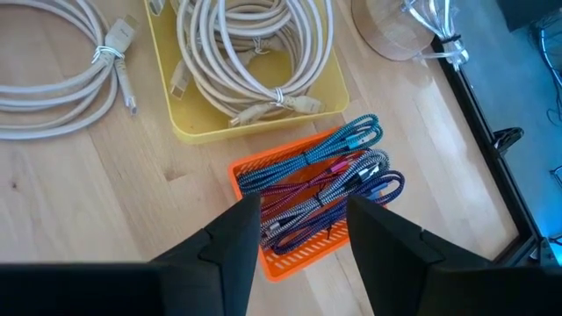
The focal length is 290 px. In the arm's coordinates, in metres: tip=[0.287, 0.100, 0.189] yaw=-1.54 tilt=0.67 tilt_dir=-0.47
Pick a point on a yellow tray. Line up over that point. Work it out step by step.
Yellow tray: at (264, 53)
Going straight down, the gripper lands at: (219, 214)
Offset right in the picture ≈ 0.044 m
Offset up in the picture ≈ 0.193 m
Picture right, in the arm's axes = (cos(yaw), sin(yaw)) = (cos(-1.54), sin(-1.54)) = (0.031, -1.000)
Picture up, in the arm's axes = (-sin(yaw), cos(yaw)) = (1.000, 0.031)
Move = offset right × picture right + offset up × picture up = 0.044 × (0.031, -1.000) + 0.193 × (1.000, 0.031) = (0.194, -0.038) m
Goal = tip + move = (0.287, 0.100) + (0.194, -0.038) = (0.481, 0.062) m
Distance to move = √(0.194² + (-0.038)²) = 0.198 m
Lined up already (within 0.02 m)? 0.198 ≥ 0.02, so no
